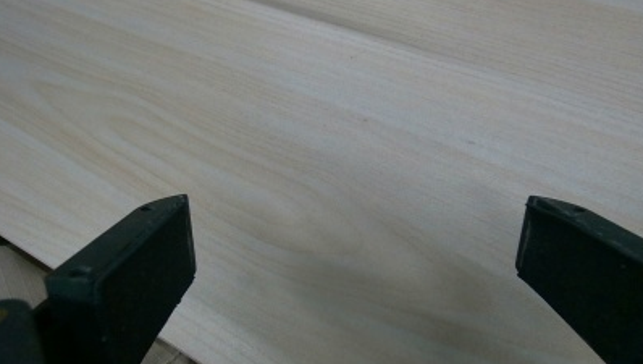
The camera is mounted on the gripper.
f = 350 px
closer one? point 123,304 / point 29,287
Point 123,304.
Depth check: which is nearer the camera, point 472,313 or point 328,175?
Point 472,313.
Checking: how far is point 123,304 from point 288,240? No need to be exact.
7 cm.
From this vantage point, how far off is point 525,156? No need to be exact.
13 cm.
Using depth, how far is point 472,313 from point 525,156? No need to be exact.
6 cm.
